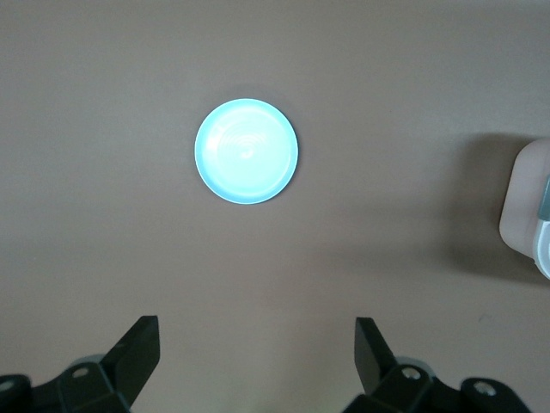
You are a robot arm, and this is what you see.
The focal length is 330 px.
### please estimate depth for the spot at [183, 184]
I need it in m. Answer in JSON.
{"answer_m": 0.626}

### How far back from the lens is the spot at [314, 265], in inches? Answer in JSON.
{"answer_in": 24.8}

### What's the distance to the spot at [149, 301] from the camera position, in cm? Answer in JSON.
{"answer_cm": 66.3}

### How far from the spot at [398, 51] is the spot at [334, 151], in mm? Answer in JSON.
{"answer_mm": 200}

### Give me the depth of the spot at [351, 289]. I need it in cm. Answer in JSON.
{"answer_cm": 63.2}

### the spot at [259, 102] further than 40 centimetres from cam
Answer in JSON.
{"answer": true}

